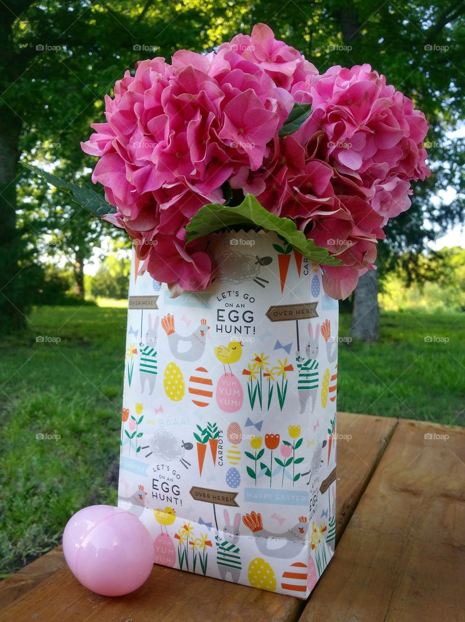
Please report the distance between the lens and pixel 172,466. roughly 23.5 in
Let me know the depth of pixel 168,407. roughly 23.5 in
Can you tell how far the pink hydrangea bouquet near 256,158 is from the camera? roughly 20.3 in
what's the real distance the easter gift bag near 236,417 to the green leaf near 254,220 roughly 5.4 in
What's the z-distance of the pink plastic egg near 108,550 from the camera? roughly 21.2 in
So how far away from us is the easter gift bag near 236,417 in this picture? roughly 22.4 in
